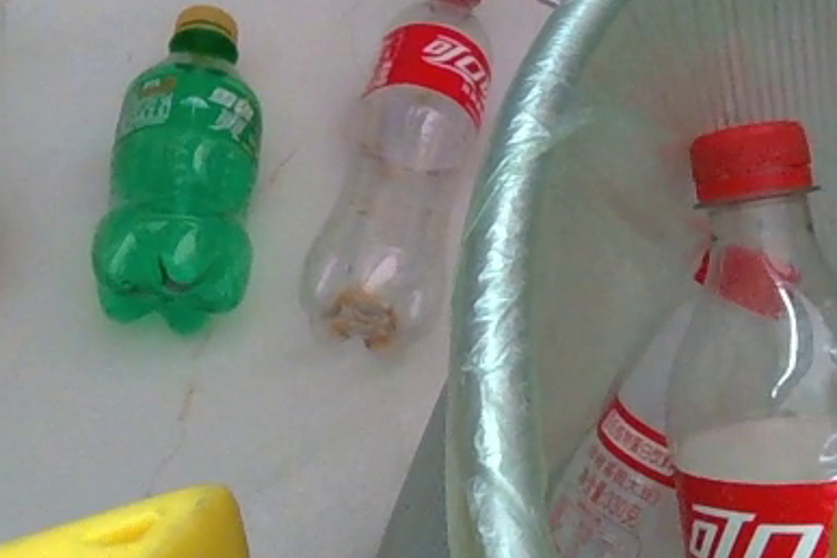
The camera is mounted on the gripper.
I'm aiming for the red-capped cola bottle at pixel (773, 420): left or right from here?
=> right
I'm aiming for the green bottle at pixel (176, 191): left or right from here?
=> left
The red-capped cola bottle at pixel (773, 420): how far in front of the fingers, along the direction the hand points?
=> 89mm
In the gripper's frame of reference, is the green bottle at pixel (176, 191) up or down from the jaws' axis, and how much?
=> down 68mm
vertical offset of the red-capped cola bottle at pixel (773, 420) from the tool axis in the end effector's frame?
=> down 59mm
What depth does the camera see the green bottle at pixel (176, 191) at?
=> 340mm
